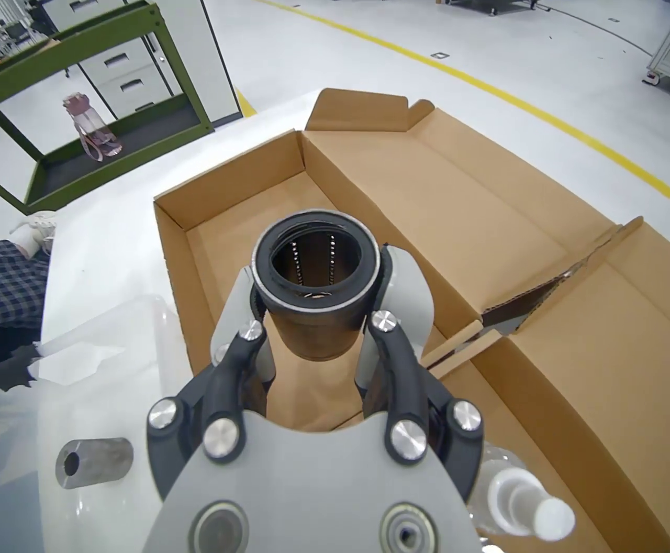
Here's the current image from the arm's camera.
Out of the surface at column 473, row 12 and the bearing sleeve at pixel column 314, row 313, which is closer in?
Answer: the bearing sleeve at pixel column 314, row 313
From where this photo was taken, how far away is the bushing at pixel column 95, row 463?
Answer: 0.19 m
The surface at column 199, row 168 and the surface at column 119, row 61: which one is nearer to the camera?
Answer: the surface at column 199, row 168
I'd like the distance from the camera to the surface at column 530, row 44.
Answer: 1.95 m
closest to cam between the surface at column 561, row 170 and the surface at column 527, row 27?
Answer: the surface at column 561, row 170
